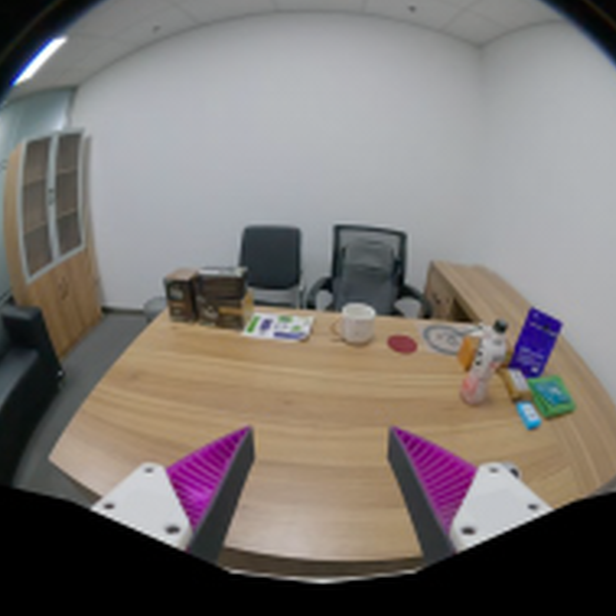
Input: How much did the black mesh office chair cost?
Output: The photo can't show what the chair cost.
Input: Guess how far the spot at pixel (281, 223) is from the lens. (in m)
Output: 1.90
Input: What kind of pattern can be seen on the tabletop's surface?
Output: The tabletop has a light brown wood-grain pattern.
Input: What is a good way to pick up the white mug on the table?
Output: Grip its handle or sides, keeping it upright
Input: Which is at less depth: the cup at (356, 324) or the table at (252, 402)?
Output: table
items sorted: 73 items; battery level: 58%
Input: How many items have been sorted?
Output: 73 items
